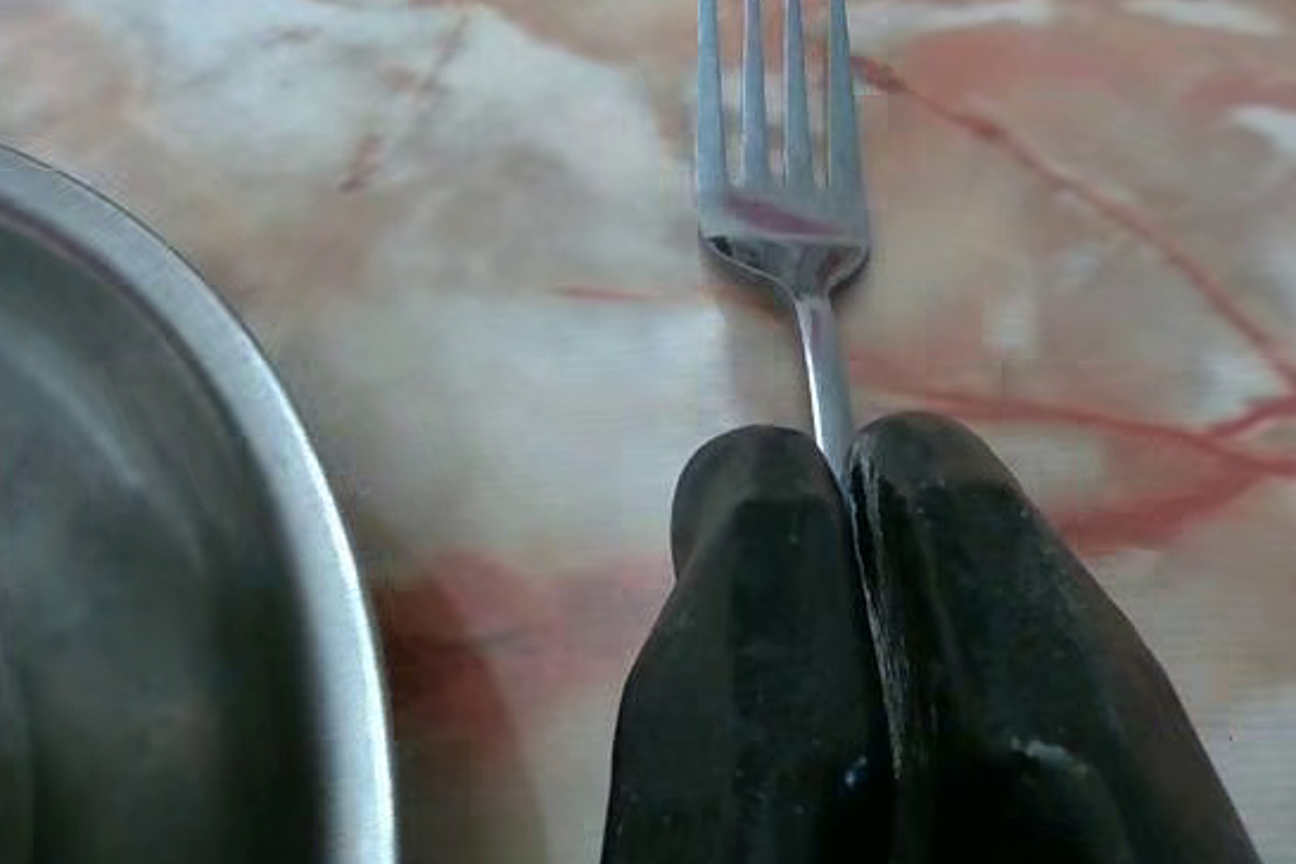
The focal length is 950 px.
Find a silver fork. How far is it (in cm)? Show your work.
Pixel: (789, 231)
Opposite edges: (700, 219), (865, 201)
Size in pixels = sqrt((865 - 700)^2 + (219 - 201)^2) = 166 px
Actual size: about 2.5 cm
Distance = focal length * actual size / size in pixels = 950 * 2.5 / 166 = 14.3 cm
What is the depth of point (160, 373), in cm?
10.4
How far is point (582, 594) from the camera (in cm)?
10.5
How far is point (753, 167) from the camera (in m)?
0.15
